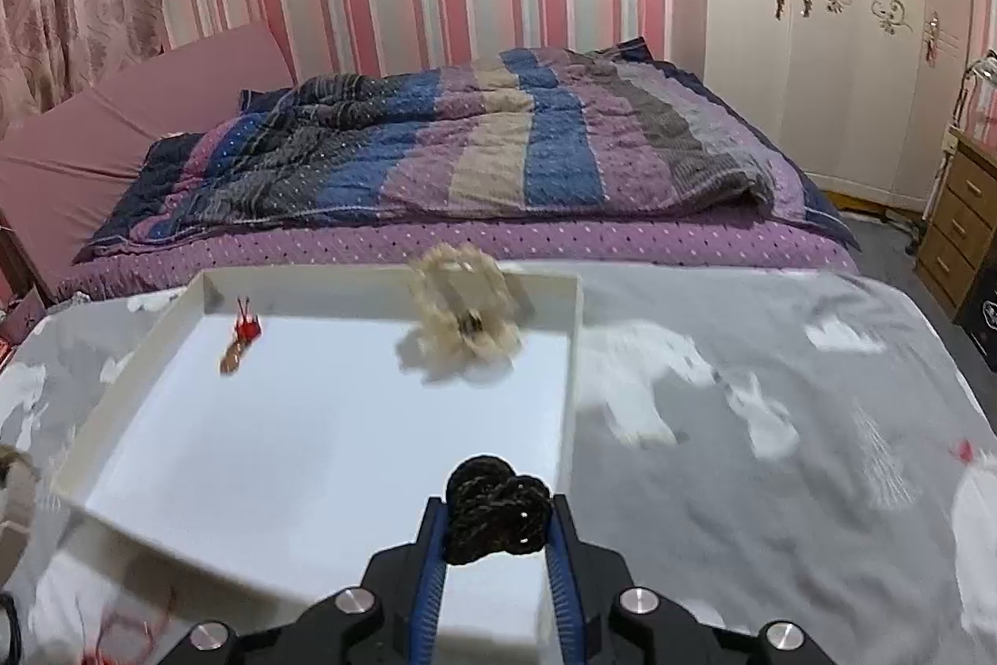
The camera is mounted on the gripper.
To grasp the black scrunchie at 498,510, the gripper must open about 2.5 cm.
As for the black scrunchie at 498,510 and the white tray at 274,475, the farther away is the white tray.
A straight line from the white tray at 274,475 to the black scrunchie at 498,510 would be 20.8 cm long.
